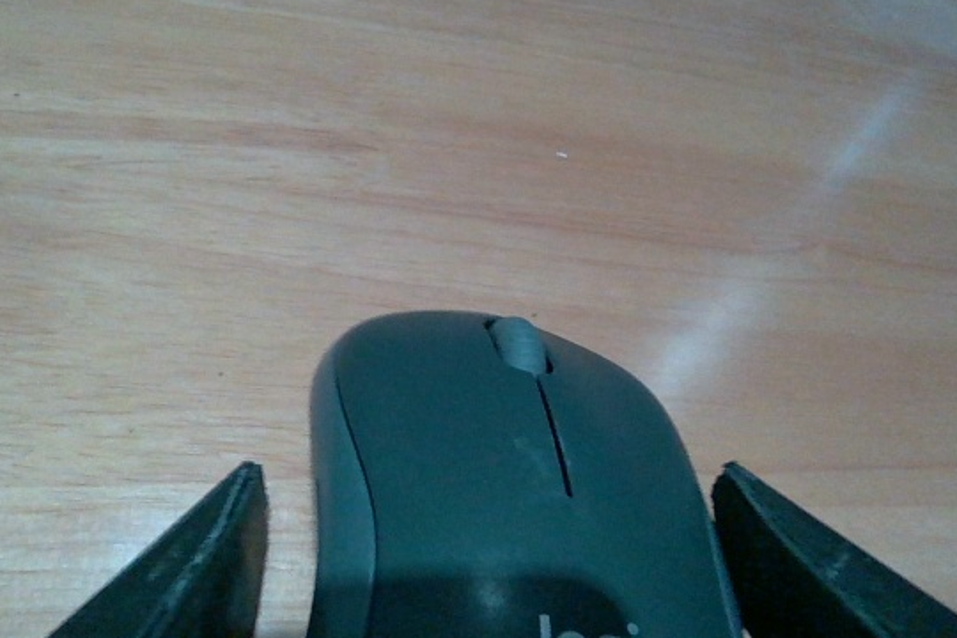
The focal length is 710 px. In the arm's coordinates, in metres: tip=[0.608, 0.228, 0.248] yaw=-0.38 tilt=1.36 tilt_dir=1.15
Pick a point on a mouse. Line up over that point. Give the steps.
Mouse: at (521, 580)
Spot straight below the gripper: (481, 491)
Gap right in the image ≈ 0.002 m
Gap up in the image ≈ -0.018 m
Image right, in the arm's axes = (cos(yaw), sin(yaw)) = (cos(-0.38), sin(-0.38)) = (0.929, -0.371)
Image up, in the arm's axes = (-sin(yaw), cos(yaw)) = (0.371, 0.929)
Move = gap right × image right + gap up × image up = 0.002 × (0.929, -0.371) + (-0.018) × (0.371, 0.929) = (-0.005, -0.017) m
Target = tip + move = (0.608, 0.228) + (-0.005, -0.017) = (0.603, 0.211) m
Length of the move = √((-0.005)² + (-0.017)²) = 0.018 m
Lined up before moving (within 0.02 m)? 0.018 < 0.02, so yes
